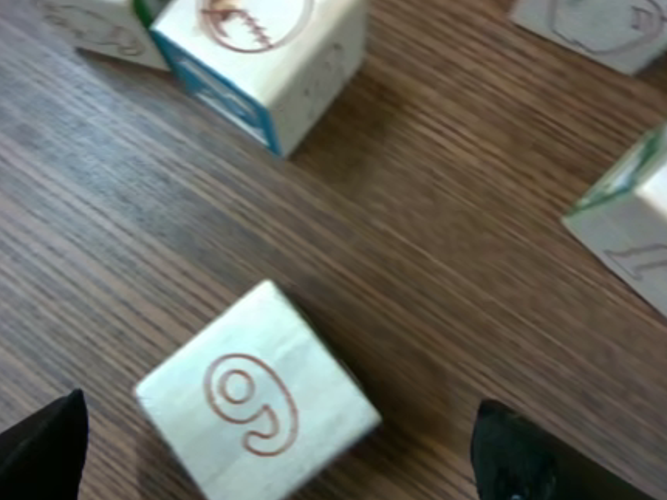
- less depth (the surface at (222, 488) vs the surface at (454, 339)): the surface at (222, 488)
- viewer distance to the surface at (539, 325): 11.3cm
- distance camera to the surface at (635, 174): 9.6cm
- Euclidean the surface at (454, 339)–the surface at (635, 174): 4.6cm
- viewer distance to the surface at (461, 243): 11.5cm
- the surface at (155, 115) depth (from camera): 11.9cm
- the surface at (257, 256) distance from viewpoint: 11.4cm
